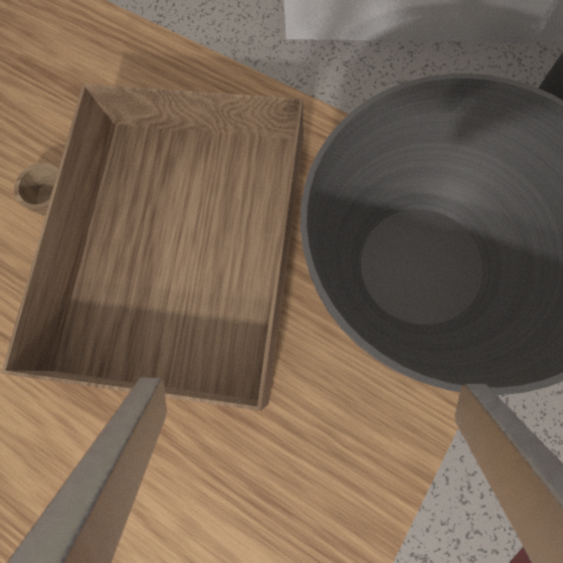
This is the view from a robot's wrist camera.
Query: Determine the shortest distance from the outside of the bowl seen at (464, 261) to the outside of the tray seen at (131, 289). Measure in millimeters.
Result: 19 millimeters
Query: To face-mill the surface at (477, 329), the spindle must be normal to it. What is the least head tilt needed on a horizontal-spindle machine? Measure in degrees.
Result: 36°
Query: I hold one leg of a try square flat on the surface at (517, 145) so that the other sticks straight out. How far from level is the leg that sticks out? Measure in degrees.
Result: 18°
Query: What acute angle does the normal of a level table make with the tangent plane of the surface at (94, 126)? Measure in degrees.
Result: 0°
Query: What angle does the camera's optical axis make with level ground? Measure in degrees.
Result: 76°
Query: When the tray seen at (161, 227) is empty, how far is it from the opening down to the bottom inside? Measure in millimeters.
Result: 46 millimeters
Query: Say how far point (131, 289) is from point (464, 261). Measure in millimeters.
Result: 247 millimeters
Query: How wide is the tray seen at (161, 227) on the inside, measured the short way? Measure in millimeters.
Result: 157 millimeters
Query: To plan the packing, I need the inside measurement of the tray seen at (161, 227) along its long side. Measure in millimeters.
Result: 203 millimeters
